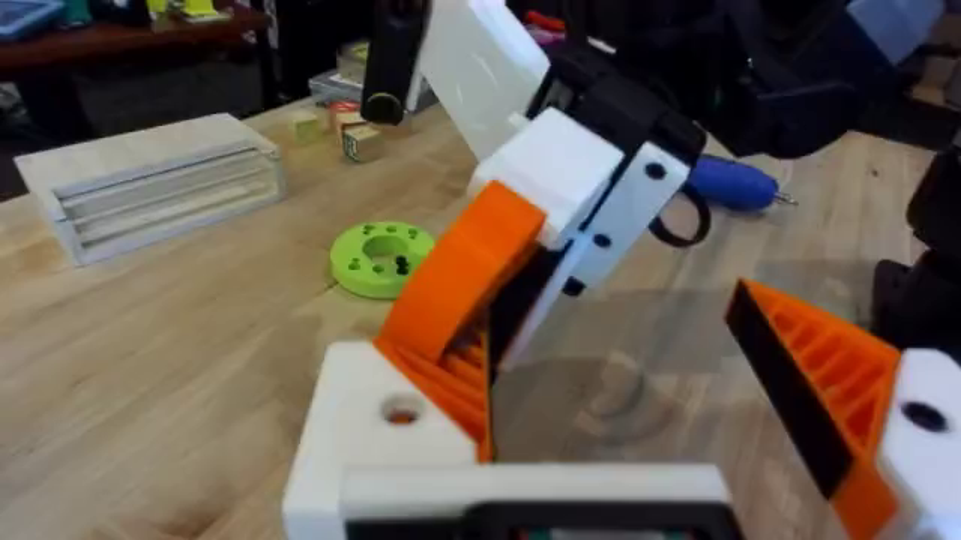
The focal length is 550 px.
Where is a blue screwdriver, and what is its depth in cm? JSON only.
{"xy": [736, 186], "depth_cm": 56.7}
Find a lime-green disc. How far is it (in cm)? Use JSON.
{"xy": [379, 252], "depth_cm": 47.0}
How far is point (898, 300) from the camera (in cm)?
42.9
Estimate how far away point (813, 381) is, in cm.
13.1
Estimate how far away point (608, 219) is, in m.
0.211
